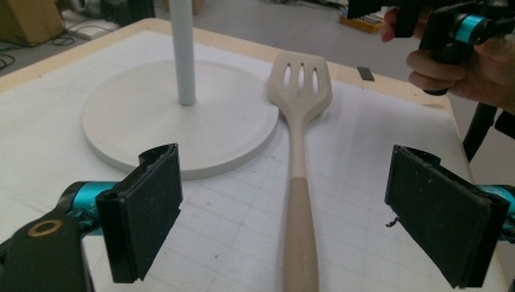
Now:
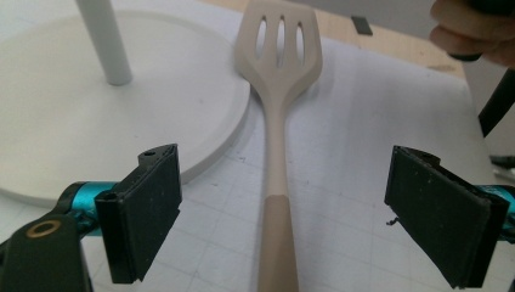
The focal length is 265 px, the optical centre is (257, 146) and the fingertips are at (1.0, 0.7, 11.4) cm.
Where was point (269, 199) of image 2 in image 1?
[293, 180]
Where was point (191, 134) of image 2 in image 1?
[235, 139]
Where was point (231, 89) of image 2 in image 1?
[265, 111]
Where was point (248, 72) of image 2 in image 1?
[277, 100]
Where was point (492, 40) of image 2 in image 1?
[450, 80]
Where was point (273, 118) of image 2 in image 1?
[296, 131]
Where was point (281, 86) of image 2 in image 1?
[301, 110]
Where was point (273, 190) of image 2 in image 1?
[296, 176]
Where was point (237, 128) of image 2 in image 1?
[269, 136]
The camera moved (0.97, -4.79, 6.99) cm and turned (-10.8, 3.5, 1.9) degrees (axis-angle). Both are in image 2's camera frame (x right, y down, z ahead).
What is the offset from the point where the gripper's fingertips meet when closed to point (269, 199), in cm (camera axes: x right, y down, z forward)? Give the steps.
In image 1: (293, 180)
Lens distortion: small
Corrected for the turn = (293, 180) rotated by (10.8, -3.5, -1.9) degrees = (277, 129)
Shift in y = 129 − 199 = -70 px
Pixels from centre = 129 − 146 = -17 px
Depth = (focal length × move down − pixels from centre × move ahead) / shift = (265 × (-4.79) − (-17) × 6.99) / (-70) = (-1269.35 − (-118.83)) / (-70) = -1150.52 / (-70) = 16.4 cm
Right of the camera = (x − centre x) × depth / focal length = (269 − 257) × 16.4 / 265 = 0.7 cm
Down from the camera = (y − centre y) × depth / focal length = (199 − 146) × 16.4 / 265 = 3.3 cm
Offset = (right, down, depth) − fingertips = (0.7, 3.3, 16.4) − (1.0, 0.7, 11.4) = (-0.3, 2.6, 5.0) cm
Would closing now pinch that exact spot? no
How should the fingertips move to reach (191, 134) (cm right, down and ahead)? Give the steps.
In image 1: (235, 139)
Lens distortion: small
Corrected for the turn = (235, 139) rotated by (10.8, -3.5, -1.9) degrees = (217, 89)
Shift in y = 89 − 134 = -45 px
Pixels from centre = 89 − 146 = -57 px
Depth = (focal length × move down − pixels from centre × move ahead) / shift = (265 × (-4.79) − (-57) × 6.99) / (-45) = (-1269.35 − (-398.43)) / (-45) = -870.92 / (-45) = 19.4 cm
Right of the camera = (x − centre x) × depth / focal length = (191 − 257) × 19.4 / 265 = -4.8 cm
Down from the camera = (y − centre y) × depth / focal length = (134 − 146) × 19.4 / 265 = -0.9 cm
Offset = (right, down, depth) − fingertips = (-4.8, -0.9, 19.4) − (1.0, 0.7, 11.4) = (-5.8, -1.6, 8.0) cm
Would closing now pinch that exact spot? no
